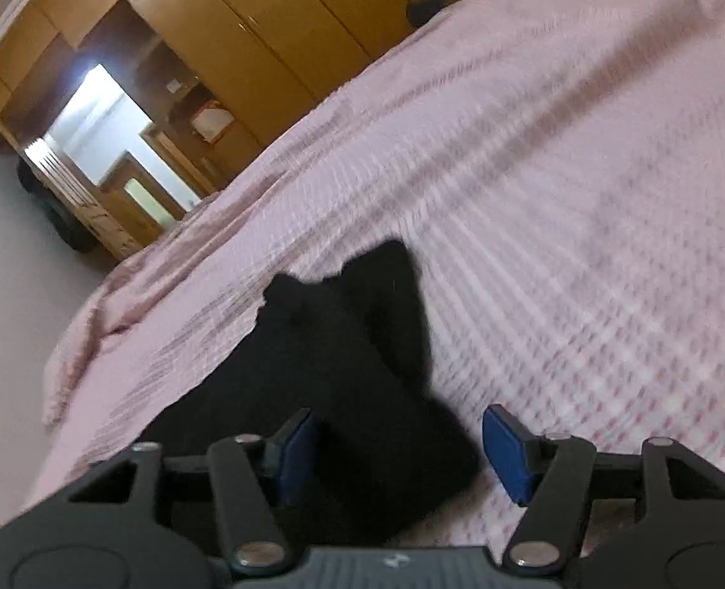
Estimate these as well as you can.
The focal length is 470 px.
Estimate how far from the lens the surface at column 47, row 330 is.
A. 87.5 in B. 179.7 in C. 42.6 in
A. 87.5 in
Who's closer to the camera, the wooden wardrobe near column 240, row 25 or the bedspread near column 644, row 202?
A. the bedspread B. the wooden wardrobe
A. the bedspread
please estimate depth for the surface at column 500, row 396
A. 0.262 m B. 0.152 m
B. 0.152 m
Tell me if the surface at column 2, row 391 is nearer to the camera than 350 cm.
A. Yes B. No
A. Yes
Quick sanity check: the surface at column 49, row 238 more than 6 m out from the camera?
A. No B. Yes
A. No
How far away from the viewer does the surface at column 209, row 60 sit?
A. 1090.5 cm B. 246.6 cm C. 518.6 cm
B. 246.6 cm
